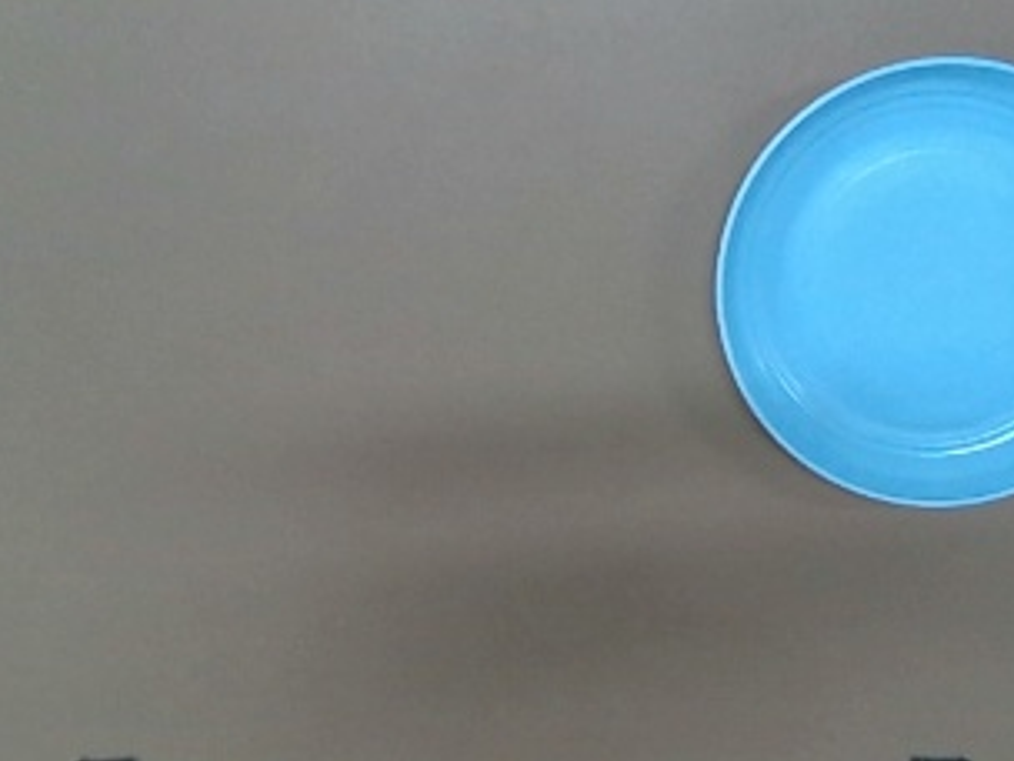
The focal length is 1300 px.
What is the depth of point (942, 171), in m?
0.569
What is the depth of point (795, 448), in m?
0.574
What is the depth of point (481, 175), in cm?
57.9
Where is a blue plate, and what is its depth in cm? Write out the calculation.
Pixel: (945, 251)
Opposite edges: (945, 58), (945, 505)
Size in the image = 505 − 58 = 447 px
True size ≈ 19.7 cm
Depth = focal length × true size ÷ size in the image = 1300 × 19.7 ÷ 447 = 57.3 cm
